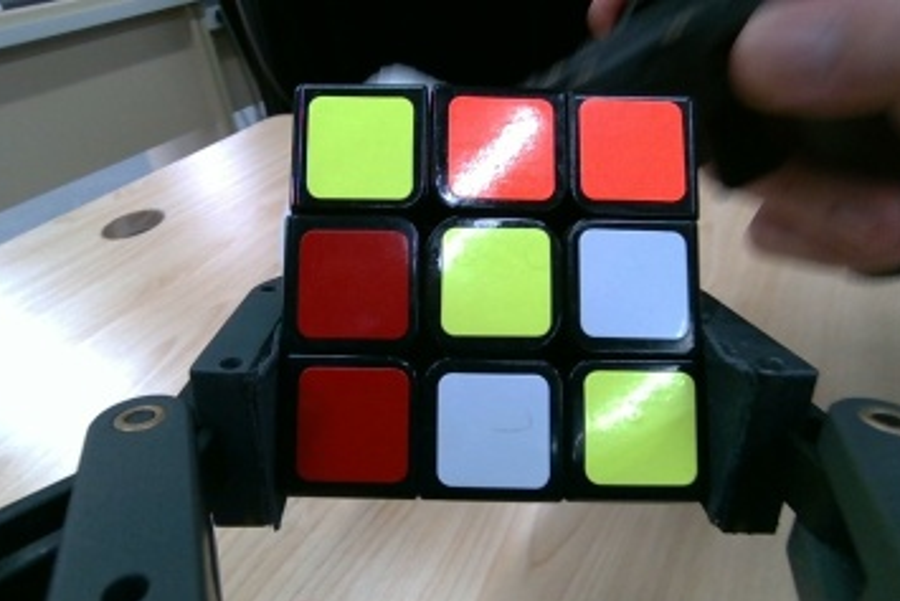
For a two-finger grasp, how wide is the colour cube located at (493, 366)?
6.1 cm.

